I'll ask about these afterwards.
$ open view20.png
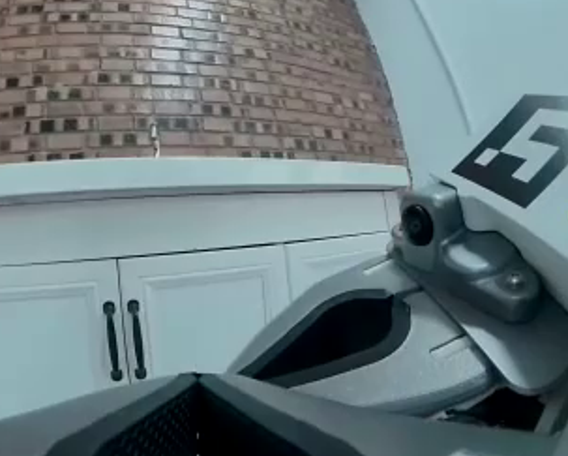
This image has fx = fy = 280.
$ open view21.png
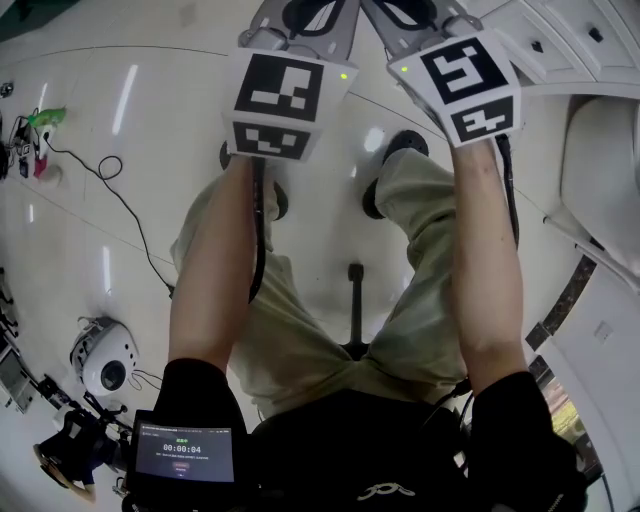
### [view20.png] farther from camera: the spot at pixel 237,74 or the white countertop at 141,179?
The spot at pixel 237,74.

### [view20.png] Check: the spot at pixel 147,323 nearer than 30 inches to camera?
Yes.

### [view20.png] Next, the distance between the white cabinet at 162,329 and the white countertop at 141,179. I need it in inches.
9.0 inches.

